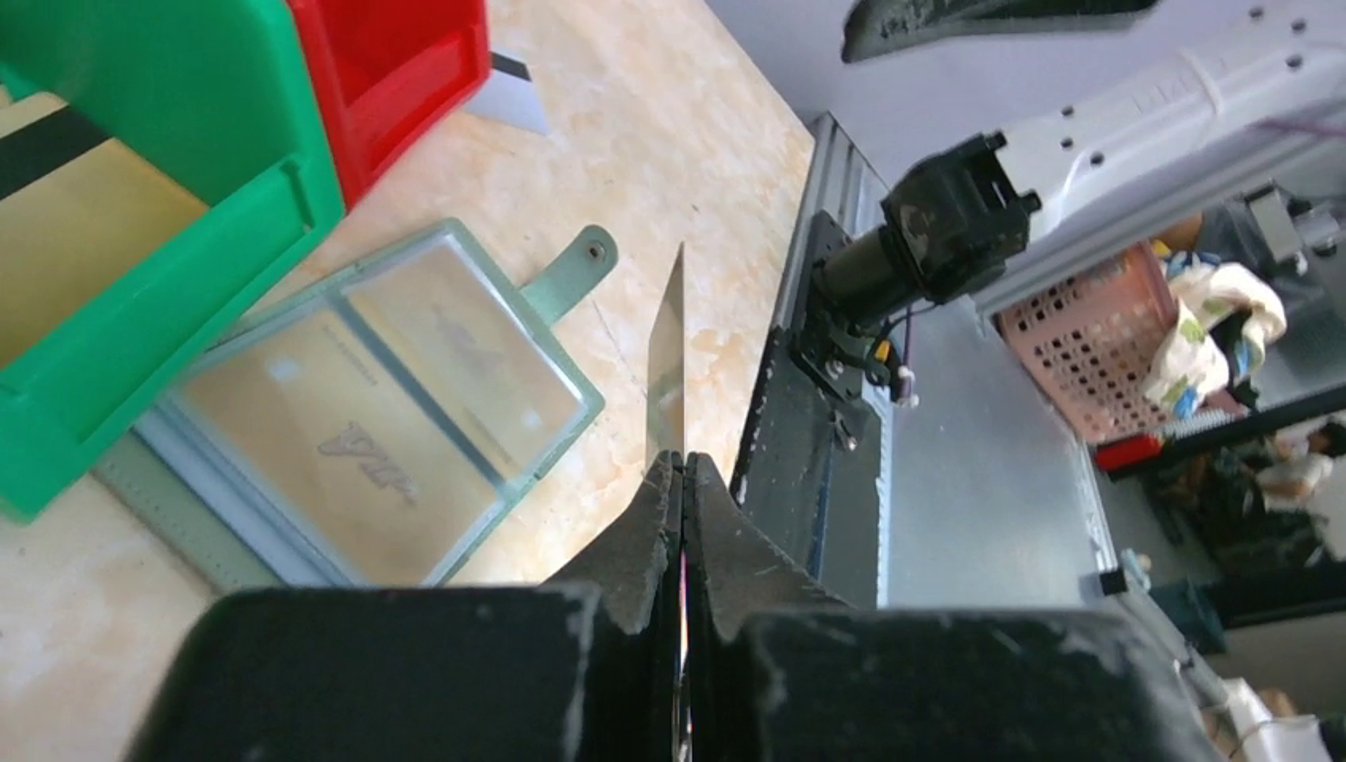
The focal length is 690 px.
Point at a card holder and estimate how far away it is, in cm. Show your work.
Location: (381, 421)
Endpoints: (277, 308), (495, 526)
Span in the image = sqrt((495 - 277)^2 + (526 - 308)^2) = 308 px
Actual span ≈ 10.0 cm
Depth = focal length * actual span / span in the image = 690 * 10.0 / 308 = 22.4 cm
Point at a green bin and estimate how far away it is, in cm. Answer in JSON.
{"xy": [175, 207], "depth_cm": 20.9}
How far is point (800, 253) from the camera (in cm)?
53.7
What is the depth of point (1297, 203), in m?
0.825
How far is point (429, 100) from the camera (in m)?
0.266
